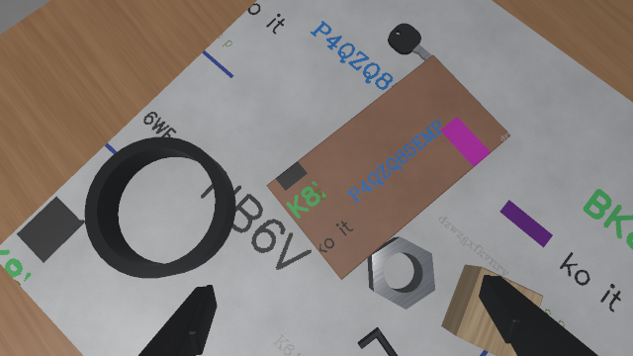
### delta depth the key at 406,41 vs the nut at 418,279?
A. 6.2 centimeters
B. 4.4 centimeters
B. 4.4 centimeters

### How far from the block at 475,316 is the nut at 418,279?
A. 2.3 centimeters
B. 3.7 centimeters
B. 3.7 centimeters

### Which one is more in the foreground, point 469,70 or the block at 475,316?
A. the block at 475,316
B. point 469,70
A. the block at 475,316

### the depth at the box at 387,165?
A. 22.2 centimeters
B. 78.2 centimeters
C. 41.6 centimeters
A. 22.2 centimeters

